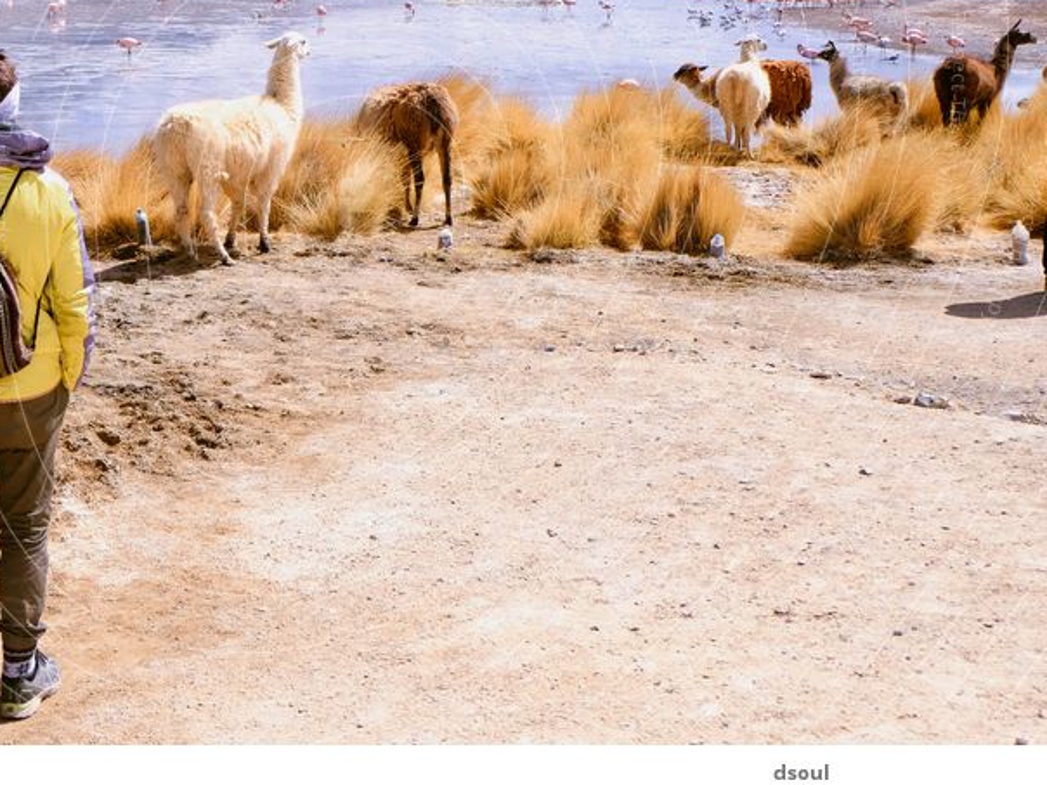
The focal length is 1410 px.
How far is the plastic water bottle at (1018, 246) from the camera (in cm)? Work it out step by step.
Opposite edges: (1020, 221), (1019, 266)
Physical size ≈ 32.5 cm
Size in the image = √((1020 − 1019)² + (266 − 221)²) = 45 px
Distance from the camera = focal length × physical size ÷ size in the image = 1410 × 32.5 ÷ 45 = 1018.3 cm
